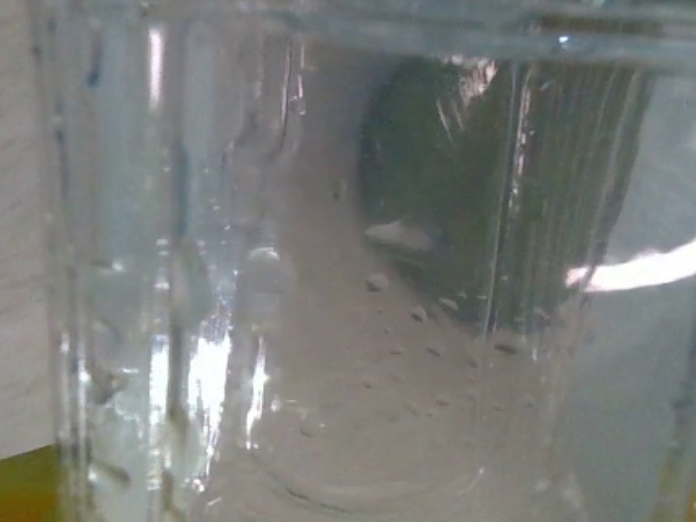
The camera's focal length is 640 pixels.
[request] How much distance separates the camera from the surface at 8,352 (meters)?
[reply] 0.329 m.
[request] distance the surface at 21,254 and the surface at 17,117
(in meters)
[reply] 0.083 m.
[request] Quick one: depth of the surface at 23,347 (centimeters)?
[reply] 33.2 cm.
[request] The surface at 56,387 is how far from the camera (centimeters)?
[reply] 33.3 cm.
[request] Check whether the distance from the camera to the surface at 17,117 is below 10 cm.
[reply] Nope.
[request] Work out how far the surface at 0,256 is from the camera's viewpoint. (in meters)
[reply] 0.339 m.
